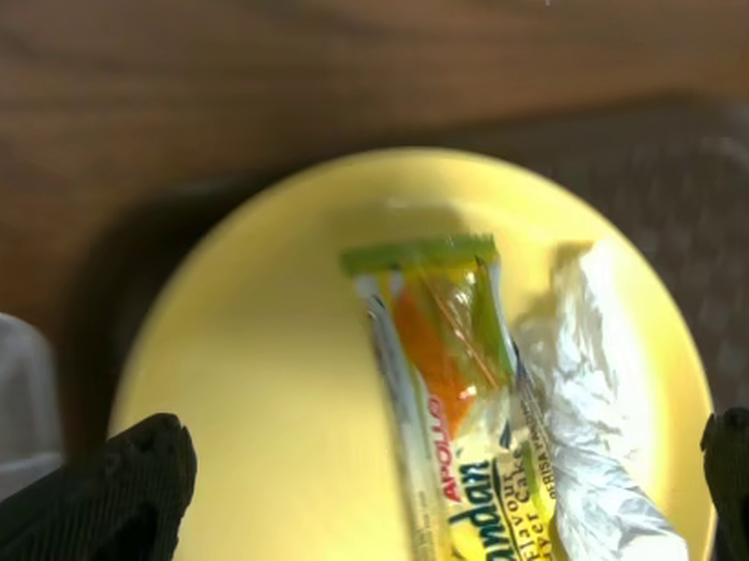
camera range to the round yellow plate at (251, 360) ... 188 millimeters
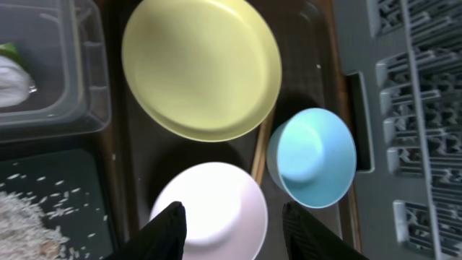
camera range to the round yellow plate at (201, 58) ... 281 millimeters
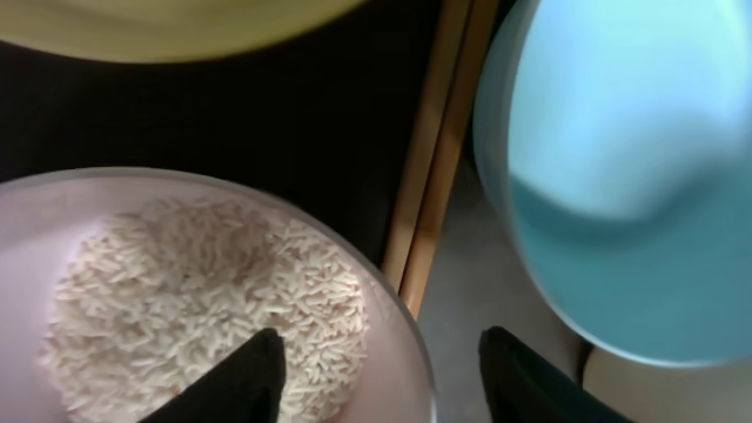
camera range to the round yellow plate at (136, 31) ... 95 millimeters
